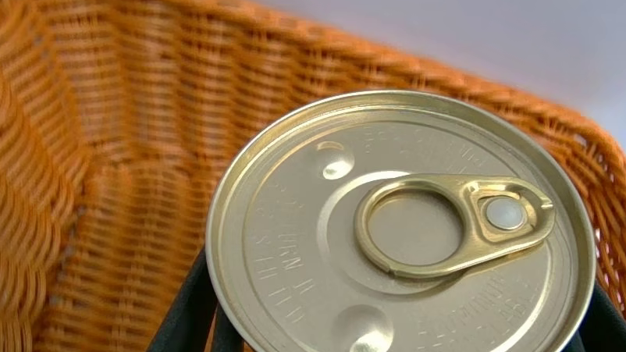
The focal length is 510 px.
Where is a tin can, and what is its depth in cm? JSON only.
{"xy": [400, 266], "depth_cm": 8.9}
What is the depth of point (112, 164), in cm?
23.7
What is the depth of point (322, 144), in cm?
10.5
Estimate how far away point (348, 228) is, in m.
0.10
